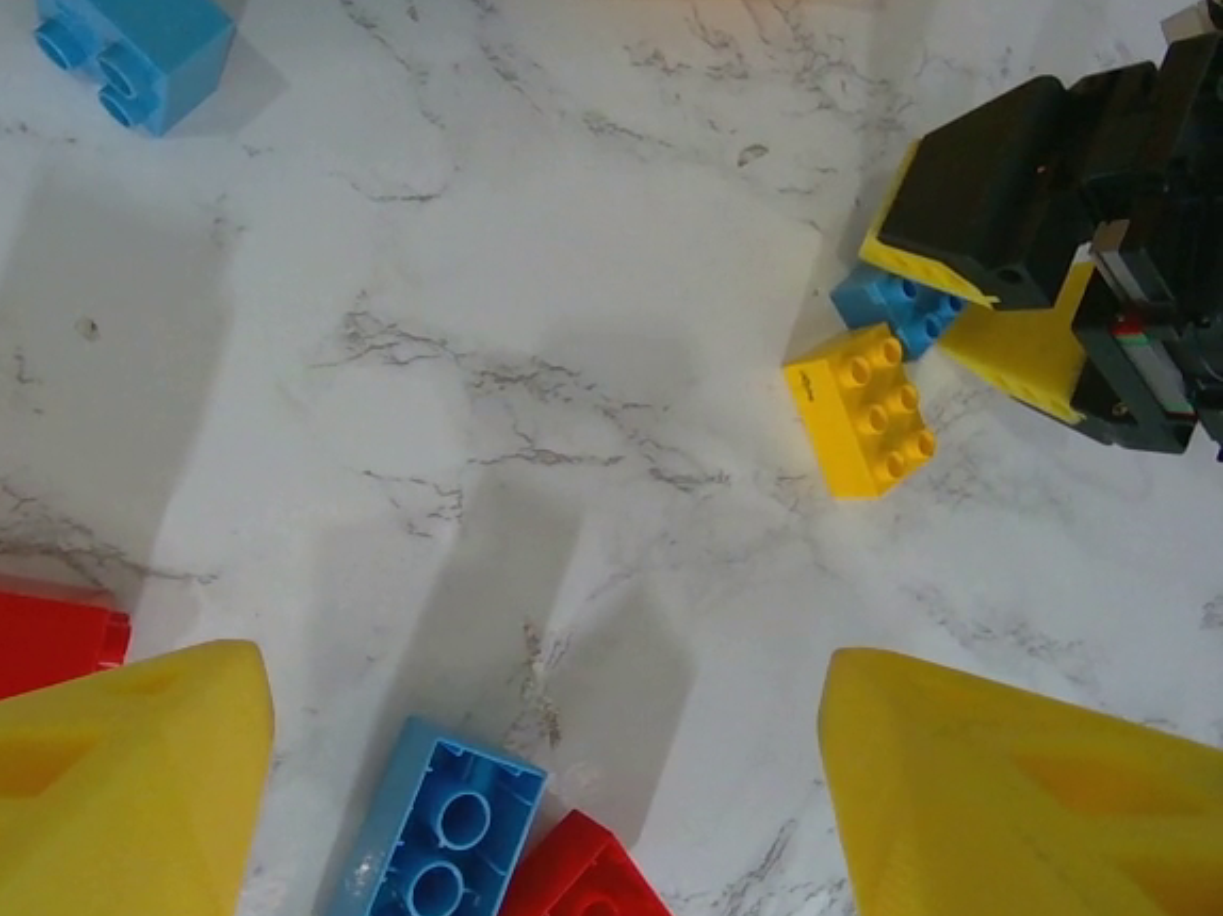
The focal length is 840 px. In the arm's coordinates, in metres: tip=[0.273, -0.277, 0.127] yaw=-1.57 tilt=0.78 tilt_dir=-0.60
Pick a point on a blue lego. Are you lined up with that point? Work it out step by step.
Blue lego: at (126, 22)
Going straight down, the gripper lands at: (308, 597)
Offset right in the image ≈ -0.048 m
Offset up in the image ≈ 0.112 m
Image right, in the arm's axes = (cos(yaw), sin(yaw)) = (cos(-1.57), sin(-1.57)) = (0.001, -1.000)
Image up, in the arm's axes = (-sin(yaw), cos(yaw)) = (1.000, 0.001)
Move = offset right × image right + offset up × image up = -0.048 × (0.001, -1.000) + 0.112 × (1.000, 0.001) = (0.112, 0.048) m
Goal = tip + move = (0.273, -0.277) + (0.112, 0.048) = (0.385, -0.229) m
Length of the move = √(0.112² + 0.048²) = 0.122 m
Lined up (within 0.02 m)? 0.122 ≥ 0.02, so no
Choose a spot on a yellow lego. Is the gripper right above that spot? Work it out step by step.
Yellow lego: at (855, 399)
Going straight down, the gripper lands at: (308, 597)
Offset right in the image ≈ 0.160 m
Offset up in the image ≈ 0.057 m
Image right, in the arm's axes = (cos(yaw), sin(yaw)) = (cos(-1.57), sin(-1.57)) = (0.001, -1.000)
Image up, in the arm's axes = (-sin(yaw), cos(yaw)) = (1.000, 0.001)
Move = offset right × image right + offset up × image up = 0.160 × (0.001, -1.000) + 0.057 × (1.000, 0.001) = (0.057, -0.160) m
Goal = tip + move = (0.273, -0.277) + (0.057, -0.160) = (0.330, -0.437) m
Length of the move = √(0.057² + (-0.160)²) = 0.170 m
Lined up (within 0.02 m)? 0.170 ≥ 0.02, so no
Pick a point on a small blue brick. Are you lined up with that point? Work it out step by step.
Small blue brick: at (874, 295)
Going straight down, the gripper lands at: (308, 597)
Offset right in the image ≈ 0.174 m
Offset up in the image ≈ 0.094 m
Image right, in the arm's axes = (cos(yaw), sin(yaw)) = (cos(-1.57), sin(-1.57)) = (0.001, -1.000)
Image up, in the arm's axes = (-sin(yaw), cos(yaw)) = (1.000, 0.001)
Move = offset right × image right + offset up × image up = 0.174 × (0.001, -1.000) + 0.094 × (1.000, 0.001) = (0.094, -0.174) m
Goal = tip + move = (0.273, -0.277) + (0.094, -0.174) = (0.367, -0.451) m
Length of the move = √(0.094² + (-0.174)²) = 0.198 m
Lined up (within 0.02 m)? 0.198 ≥ 0.02, so no
